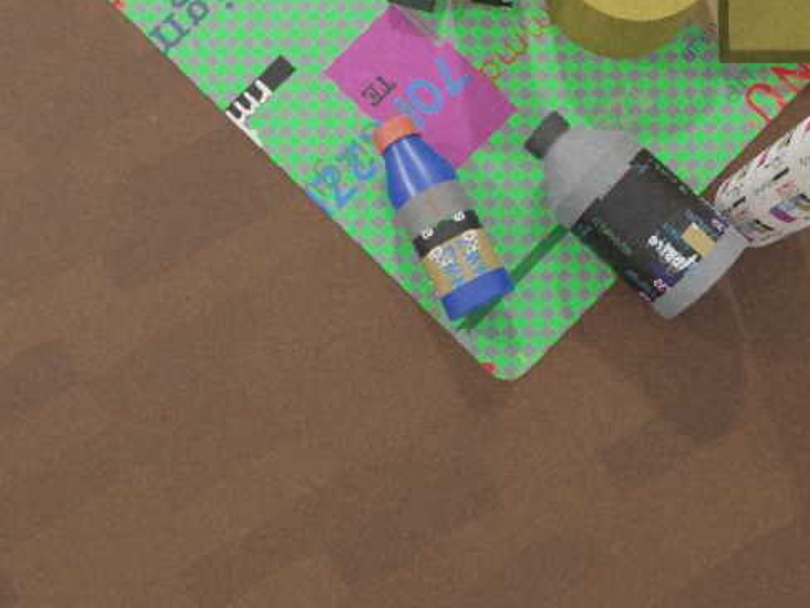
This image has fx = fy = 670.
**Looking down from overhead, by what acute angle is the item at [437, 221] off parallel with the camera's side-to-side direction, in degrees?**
Approx. 63°

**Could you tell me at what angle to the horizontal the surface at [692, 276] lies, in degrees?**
Approx. 26°

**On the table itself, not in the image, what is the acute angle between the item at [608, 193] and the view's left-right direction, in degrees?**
Approx. 43°

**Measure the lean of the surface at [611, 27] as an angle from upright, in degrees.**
Approx. 0°

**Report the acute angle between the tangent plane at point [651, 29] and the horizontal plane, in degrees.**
Approx. 90°

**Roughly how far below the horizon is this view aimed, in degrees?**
Approx. 82°

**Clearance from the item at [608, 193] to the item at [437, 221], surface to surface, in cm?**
Approx. 4 centimetres

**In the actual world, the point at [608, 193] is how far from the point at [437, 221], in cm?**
Approx. 10 centimetres

